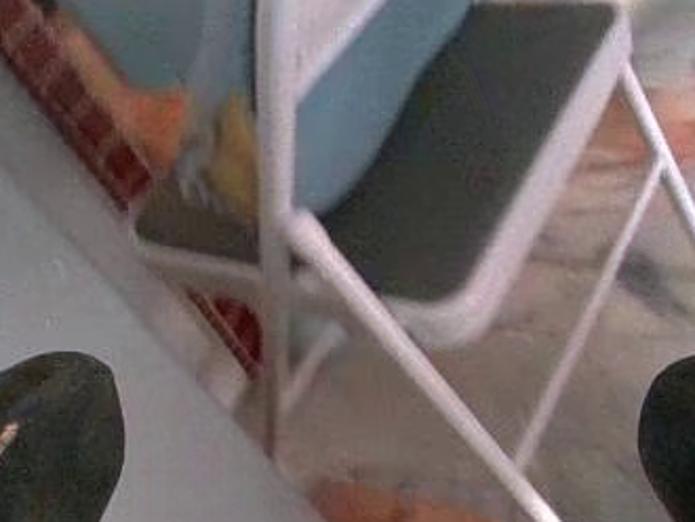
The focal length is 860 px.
Question: Which is farther away in this picture, the spot at pixel <521, 152> or the spot at pixel <125, 81>?
(A) the spot at pixel <521, 152> (B) the spot at pixel <125, 81>
Answer: B

Question: Tell me the distance from the viewpoint to the spot at pixel <363, 287>.
(A) 38.9 centimetres (B) 16.7 centimetres (C) 59.5 centimetres (D) 25.5 centimetres
Answer: C

Question: Tell me the distance from the viewpoint to the spot at pixel <571, 438>.
(A) 768.9 centimetres (B) 92.9 centimetres (C) 380.2 centimetres (D) 188.0 centimetres
Answer: B

Question: Figure out whether the spot at pixel <460, 276> or the spot at pixel <270, 85> is nearer the camera.
(A) the spot at pixel <270, 85> (B) the spot at pixel <460, 276>
Answer: A

